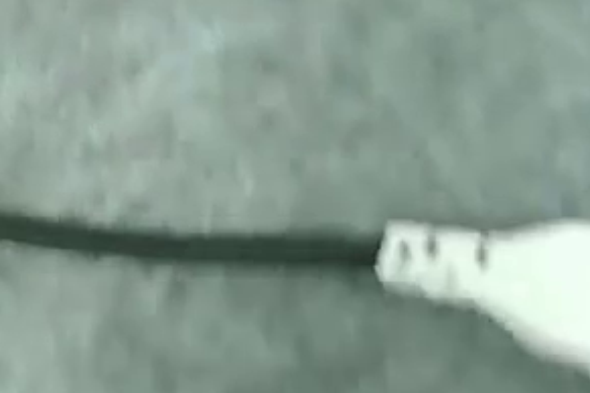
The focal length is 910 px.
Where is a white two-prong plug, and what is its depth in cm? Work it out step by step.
Pixel: (578, 288)
Edges: (572, 221), (575, 367)
Size in the image = √((575 - 572)² + (367 - 221)²) = 146 px
Real size ≈ 2.1 cm
Depth = focal length × real size / size in the image = 910 × 2.1 / 146 = 13.1 cm
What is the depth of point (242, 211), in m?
0.152
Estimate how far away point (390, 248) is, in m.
0.145
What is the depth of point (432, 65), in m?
0.153
